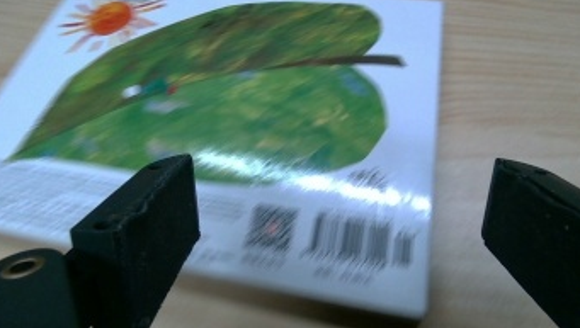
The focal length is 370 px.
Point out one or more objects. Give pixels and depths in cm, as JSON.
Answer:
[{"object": "book", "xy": [230, 121], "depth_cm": 14.4}]

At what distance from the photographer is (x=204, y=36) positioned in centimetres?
17.0

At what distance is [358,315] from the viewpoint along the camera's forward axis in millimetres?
119

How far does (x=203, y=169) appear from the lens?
5.31 inches

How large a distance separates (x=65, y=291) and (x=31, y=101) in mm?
142

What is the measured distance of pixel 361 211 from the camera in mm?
119

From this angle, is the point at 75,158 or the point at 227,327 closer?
the point at 227,327

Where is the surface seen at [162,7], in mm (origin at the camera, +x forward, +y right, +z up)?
(184, -62, 77)

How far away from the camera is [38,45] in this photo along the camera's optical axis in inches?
7.19

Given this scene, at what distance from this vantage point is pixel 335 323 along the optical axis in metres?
0.12

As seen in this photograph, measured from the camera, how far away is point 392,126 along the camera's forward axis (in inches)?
5.24

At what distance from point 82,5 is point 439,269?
20.7 centimetres

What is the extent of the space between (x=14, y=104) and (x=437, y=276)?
0.18 meters

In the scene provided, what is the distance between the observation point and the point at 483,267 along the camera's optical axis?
0.395 ft

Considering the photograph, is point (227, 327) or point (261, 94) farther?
point (261, 94)

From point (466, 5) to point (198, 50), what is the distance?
0.424 ft

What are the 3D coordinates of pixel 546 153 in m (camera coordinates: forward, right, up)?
(0.136, 0.098, 0.004)

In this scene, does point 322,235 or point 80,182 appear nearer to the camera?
point 322,235
